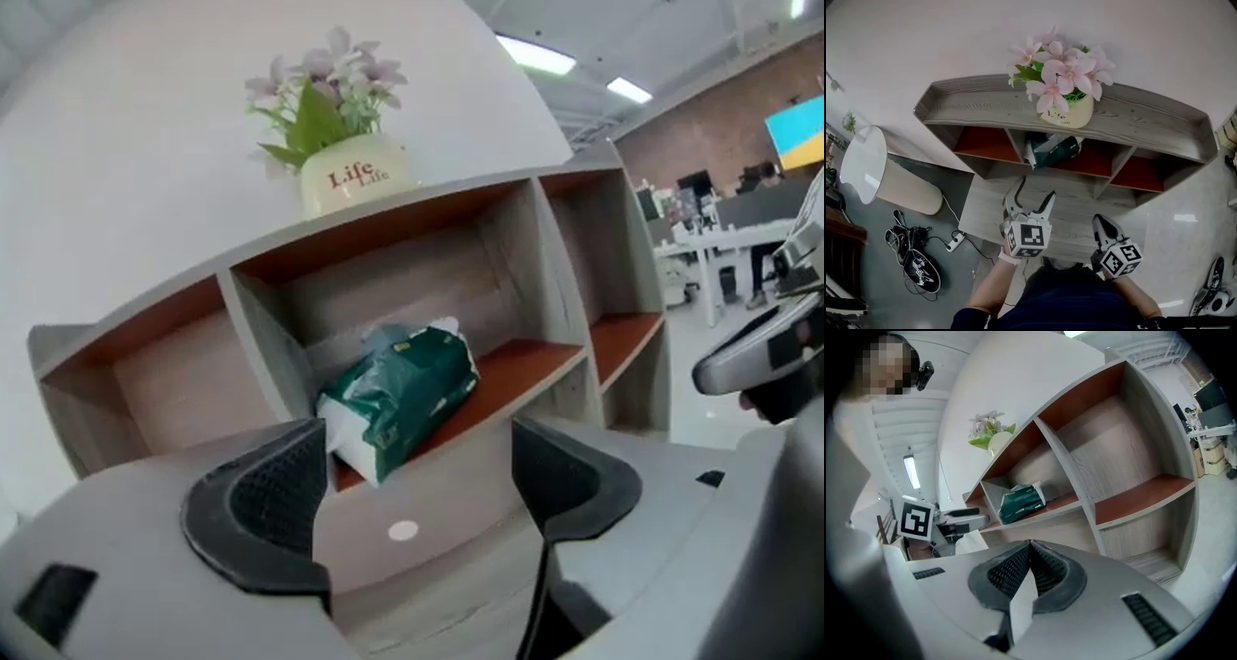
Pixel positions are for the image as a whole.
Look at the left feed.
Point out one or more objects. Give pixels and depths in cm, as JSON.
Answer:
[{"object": "pack", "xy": [397, 398], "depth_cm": 17.6}]

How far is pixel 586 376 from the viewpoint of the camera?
0.258 metres

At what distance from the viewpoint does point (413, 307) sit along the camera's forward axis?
1.050 ft

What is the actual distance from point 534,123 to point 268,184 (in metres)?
0.524

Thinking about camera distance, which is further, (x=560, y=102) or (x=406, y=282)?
(x=560, y=102)

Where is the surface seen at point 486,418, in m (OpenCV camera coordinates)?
(0.070, 0.084, 0.213)

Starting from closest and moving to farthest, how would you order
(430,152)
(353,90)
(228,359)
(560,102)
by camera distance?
(353,90) → (228,359) → (430,152) → (560,102)

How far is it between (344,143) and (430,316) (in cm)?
23.2

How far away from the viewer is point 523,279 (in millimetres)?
300

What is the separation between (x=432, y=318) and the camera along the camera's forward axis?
1.077ft

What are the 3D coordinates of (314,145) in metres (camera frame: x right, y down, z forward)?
(-0.090, -0.166, 0.170)

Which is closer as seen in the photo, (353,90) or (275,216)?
(353,90)

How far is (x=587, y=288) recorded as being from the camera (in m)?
0.410

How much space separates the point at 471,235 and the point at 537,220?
4.67 inches

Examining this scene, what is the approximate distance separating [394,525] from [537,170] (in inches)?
21.06

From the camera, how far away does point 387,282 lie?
1.010 ft

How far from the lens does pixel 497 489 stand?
15.03 inches

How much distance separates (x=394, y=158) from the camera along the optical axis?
7.28 inches
